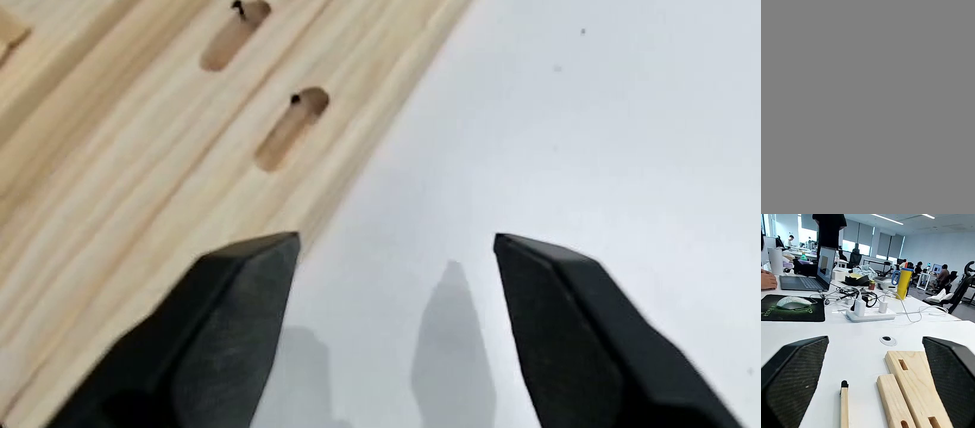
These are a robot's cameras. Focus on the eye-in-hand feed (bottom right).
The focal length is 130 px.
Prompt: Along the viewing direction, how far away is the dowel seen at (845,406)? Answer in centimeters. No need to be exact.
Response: 20cm

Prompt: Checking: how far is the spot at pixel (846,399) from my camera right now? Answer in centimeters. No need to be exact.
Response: 21cm

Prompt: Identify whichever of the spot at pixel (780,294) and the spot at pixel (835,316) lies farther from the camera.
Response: the spot at pixel (780,294)

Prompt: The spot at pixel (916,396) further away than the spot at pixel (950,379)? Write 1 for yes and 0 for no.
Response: 1

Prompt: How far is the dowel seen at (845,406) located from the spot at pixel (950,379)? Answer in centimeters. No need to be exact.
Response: 19cm

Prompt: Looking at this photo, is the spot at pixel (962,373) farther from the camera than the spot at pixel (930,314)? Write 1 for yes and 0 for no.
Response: 0

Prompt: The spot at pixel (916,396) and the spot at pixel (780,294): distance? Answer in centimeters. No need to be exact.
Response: 74cm

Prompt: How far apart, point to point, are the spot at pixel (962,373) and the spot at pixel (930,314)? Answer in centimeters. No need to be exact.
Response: 79cm

